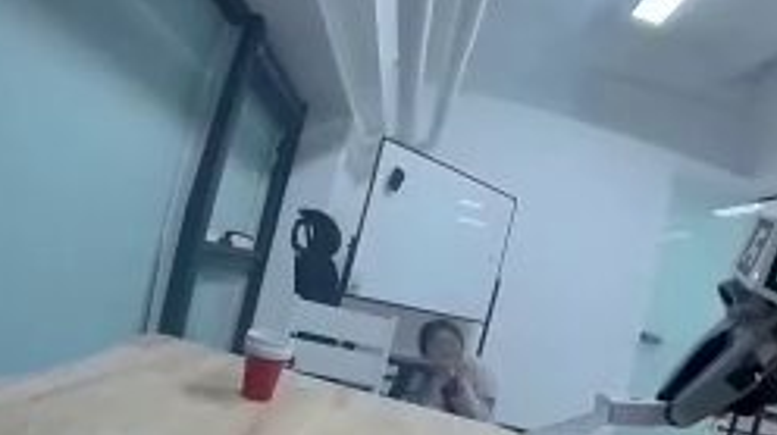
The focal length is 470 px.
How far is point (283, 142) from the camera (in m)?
2.46
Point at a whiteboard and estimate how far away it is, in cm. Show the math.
Position in the image: (430, 230)
Edges: (415, 305), (450, 166)
Size in pixels = √((450 - 415)² + (305 - 166)²) = 143 px
Physical size ≈ 87.2 cm
Distance from the camera = focal length · physical size / size in pixels = 470 · 87.2 / 143 = 286.6 cm
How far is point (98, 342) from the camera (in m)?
1.30
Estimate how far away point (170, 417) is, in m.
0.55
